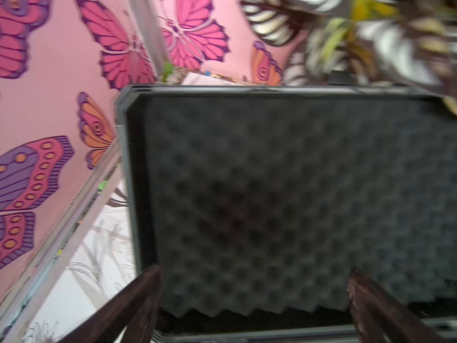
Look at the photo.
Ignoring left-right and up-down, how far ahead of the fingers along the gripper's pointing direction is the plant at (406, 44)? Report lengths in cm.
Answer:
around 9.1 cm
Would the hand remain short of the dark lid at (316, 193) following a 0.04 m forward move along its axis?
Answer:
yes
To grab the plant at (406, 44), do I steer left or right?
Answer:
right
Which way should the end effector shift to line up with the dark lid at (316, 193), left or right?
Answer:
right
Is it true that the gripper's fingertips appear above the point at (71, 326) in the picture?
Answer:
yes
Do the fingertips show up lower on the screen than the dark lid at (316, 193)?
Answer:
yes
